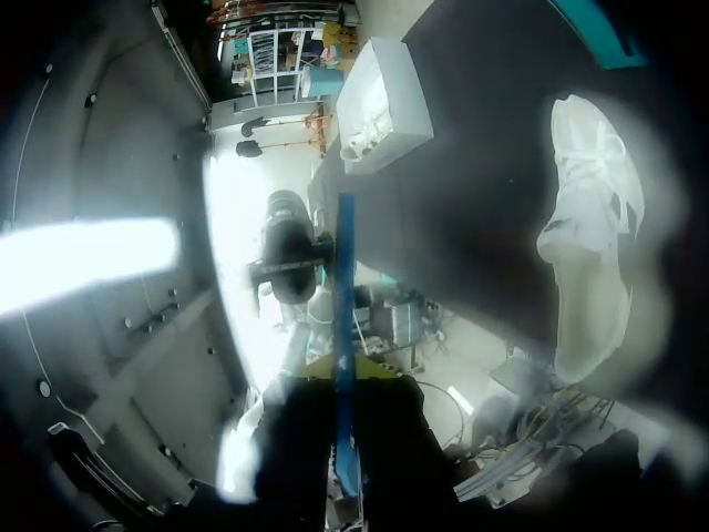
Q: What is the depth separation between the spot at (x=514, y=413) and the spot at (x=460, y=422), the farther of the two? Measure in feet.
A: 2.8 feet
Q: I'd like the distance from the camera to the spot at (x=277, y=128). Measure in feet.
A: 13.6 feet
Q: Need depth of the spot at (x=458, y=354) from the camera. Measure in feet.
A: 5.2 feet
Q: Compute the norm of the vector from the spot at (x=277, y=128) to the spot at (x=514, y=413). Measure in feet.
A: 18.0 feet
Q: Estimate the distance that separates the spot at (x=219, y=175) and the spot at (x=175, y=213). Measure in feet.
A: 3.9 feet
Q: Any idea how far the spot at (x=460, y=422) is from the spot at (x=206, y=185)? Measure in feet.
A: 17.9 feet
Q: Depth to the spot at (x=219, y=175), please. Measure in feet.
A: 13.1 feet
